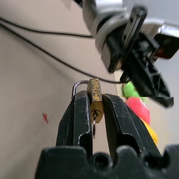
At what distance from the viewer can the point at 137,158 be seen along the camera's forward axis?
57 mm

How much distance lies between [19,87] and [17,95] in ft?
0.044

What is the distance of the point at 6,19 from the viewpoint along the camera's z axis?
24.0cm

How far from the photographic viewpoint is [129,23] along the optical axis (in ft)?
0.490

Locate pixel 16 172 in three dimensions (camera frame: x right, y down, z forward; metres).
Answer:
(-0.075, 0.086, 0.150)

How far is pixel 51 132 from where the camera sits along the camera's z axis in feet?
0.674

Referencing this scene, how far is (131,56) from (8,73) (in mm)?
161

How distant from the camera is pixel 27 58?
0.781 feet

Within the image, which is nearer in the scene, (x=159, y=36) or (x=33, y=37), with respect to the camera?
(x=159, y=36)

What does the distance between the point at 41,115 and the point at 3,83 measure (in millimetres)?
65

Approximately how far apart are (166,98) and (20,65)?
199mm

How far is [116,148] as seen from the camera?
0.222 feet

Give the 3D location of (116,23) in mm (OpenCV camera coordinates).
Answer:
(33, -81, 183)

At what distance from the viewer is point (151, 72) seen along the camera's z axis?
16.2 centimetres

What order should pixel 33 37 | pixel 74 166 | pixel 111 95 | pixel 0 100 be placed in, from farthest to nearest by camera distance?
pixel 33 37 > pixel 0 100 > pixel 111 95 > pixel 74 166

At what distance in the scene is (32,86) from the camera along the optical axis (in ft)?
0.716

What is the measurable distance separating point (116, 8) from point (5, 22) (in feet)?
0.571

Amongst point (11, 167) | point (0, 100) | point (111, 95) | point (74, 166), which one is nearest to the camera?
point (74, 166)

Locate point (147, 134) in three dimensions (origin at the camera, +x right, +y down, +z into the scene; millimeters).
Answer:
(26, 20, 67)

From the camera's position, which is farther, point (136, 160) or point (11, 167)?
point (11, 167)

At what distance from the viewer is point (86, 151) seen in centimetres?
6.5

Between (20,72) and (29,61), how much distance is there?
3.0 centimetres

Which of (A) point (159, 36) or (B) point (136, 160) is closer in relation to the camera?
(B) point (136, 160)
